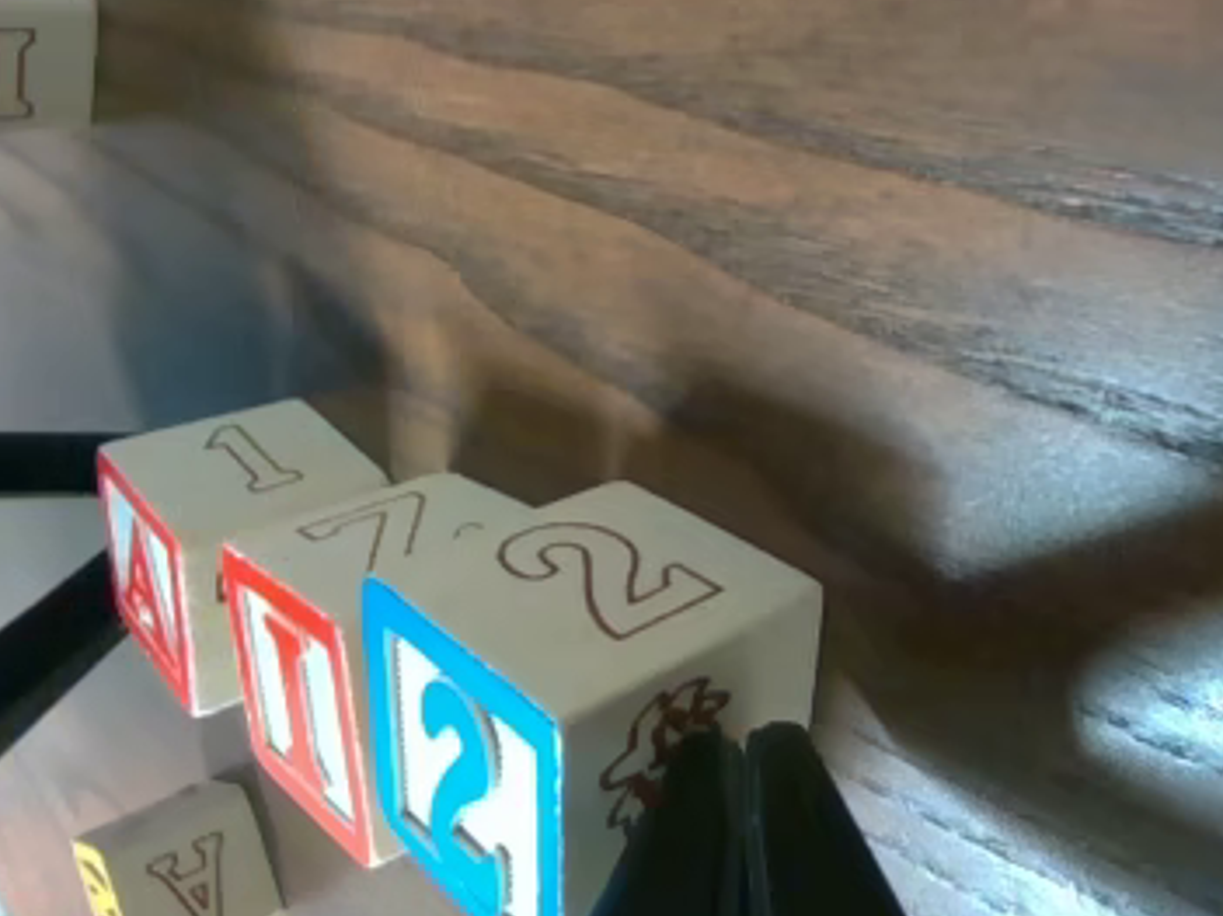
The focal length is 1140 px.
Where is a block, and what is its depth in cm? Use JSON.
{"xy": [594, 632], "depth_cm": 9.2}
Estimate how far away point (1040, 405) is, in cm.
8.1
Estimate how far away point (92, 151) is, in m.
0.22
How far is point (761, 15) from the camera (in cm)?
9.1
